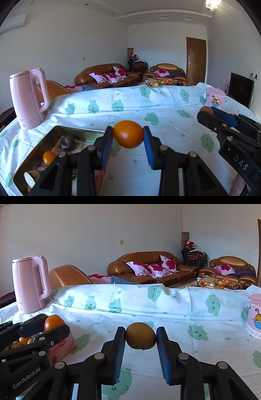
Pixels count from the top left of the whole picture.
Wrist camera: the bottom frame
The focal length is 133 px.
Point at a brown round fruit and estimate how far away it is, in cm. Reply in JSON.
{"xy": [141, 338], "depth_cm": 11.0}
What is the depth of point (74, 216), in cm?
188.8
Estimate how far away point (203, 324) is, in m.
0.304
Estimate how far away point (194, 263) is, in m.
3.504
